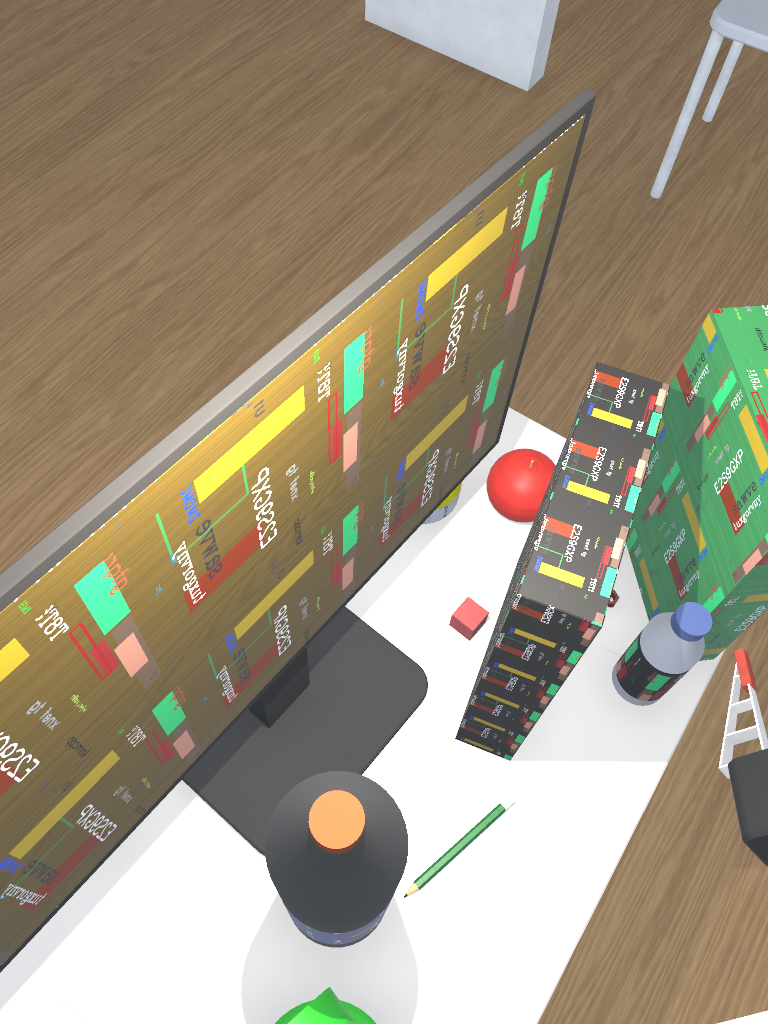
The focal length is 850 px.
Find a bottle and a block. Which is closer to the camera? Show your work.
Bottle: at (336, 855), depth ≈ 46.6 cm
Block: at (468, 618), depth ≈ 82.7 cm
Compare the depths: 46.6 < 82.7
Closer to the camera: bottle
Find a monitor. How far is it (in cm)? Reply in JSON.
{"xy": [265, 550], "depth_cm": 49.8}
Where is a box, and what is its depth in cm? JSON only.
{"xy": [566, 560], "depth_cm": 53.1}
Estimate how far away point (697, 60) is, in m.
2.529
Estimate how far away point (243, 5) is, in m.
2.565
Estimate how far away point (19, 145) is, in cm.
220.3
